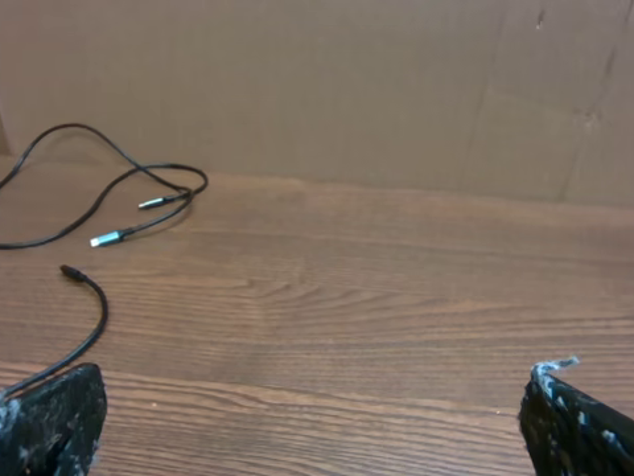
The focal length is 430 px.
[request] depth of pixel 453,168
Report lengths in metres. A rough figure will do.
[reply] roughly 0.60 metres
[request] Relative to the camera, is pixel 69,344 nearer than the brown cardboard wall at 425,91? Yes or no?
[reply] yes
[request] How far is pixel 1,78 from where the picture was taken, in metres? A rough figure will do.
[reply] roughly 0.59 metres
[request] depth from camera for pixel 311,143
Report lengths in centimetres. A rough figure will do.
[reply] roughly 60 centimetres
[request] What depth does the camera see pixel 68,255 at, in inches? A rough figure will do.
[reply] roughly 17 inches
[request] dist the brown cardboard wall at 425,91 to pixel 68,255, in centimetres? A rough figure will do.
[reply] roughly 46 centimetres
